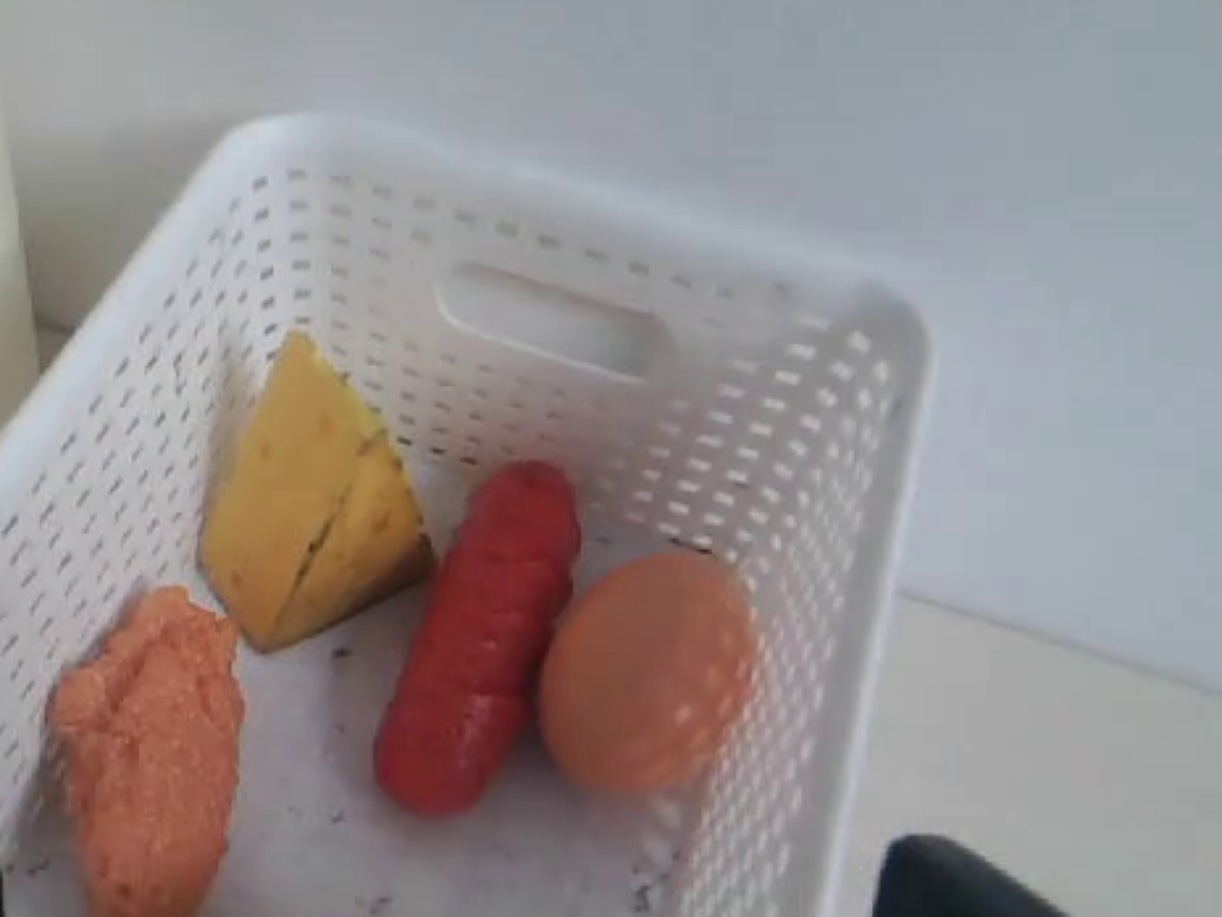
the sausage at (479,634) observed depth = 27 cm.
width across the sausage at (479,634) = 3 cm.
